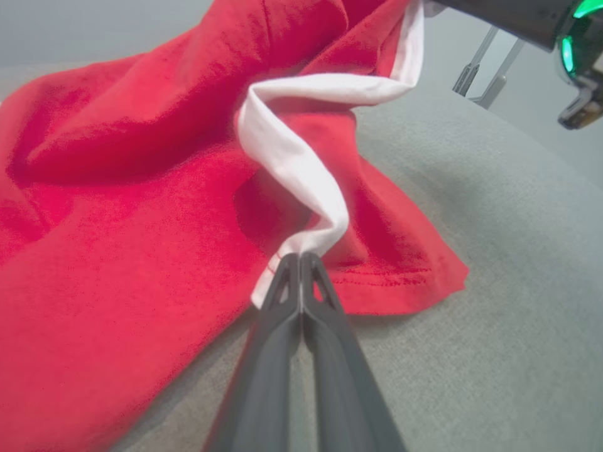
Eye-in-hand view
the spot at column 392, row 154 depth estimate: 261 millimeters
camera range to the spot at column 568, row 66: 126 millimeters
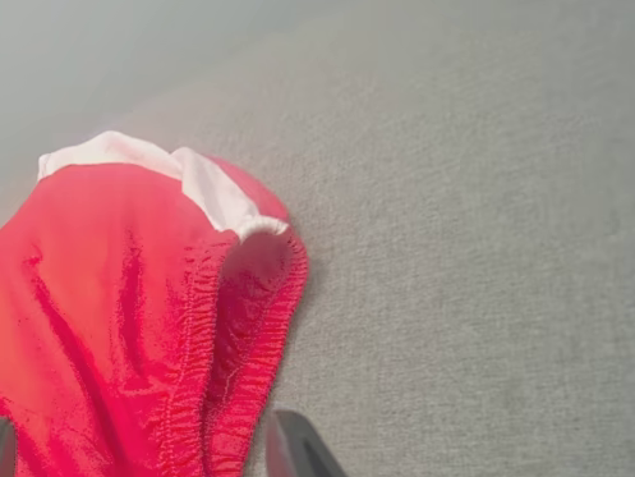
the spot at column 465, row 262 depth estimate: 228 millimeters
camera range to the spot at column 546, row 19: 302 millimeters
